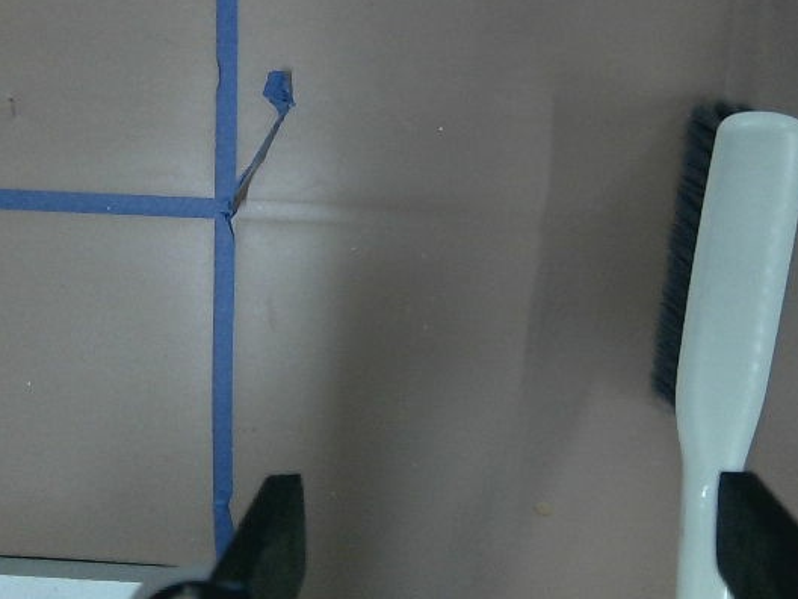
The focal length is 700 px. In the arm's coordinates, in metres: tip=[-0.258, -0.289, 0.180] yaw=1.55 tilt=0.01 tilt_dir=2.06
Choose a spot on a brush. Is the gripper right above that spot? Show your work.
Brush: at (745, 168)
Where the gripper would land: (485, 313)
Gap right in the picture: about 0.104 m
Gap up in the picture: about 0.070 m
Picture right, in the arm's axes = (cos(yaw), sin(yaw)) = (cos(1.55), sin(1.55)) = (0.021, 1.000)
Picture up, in the arm's axes = (-sin(yaw), cos(yaw)) = (-1.000, 0.021)
Move = gap right * picture right + gap up * picture up = 0.104 * (0.021, 1.000) + 0.070 * (-1.000, 0.021) = (-0.068, 0.105) m
Target = tip + move = (-0.258, -0.289) + (-0.068, 0.105) = (-0.326, -0.184) m
Length of the move = sqrt((-0.068)^2 + 0.105^2) = 0.125 m
Lined up (within 0.02 m)? 0.125 >= 0.02, so no
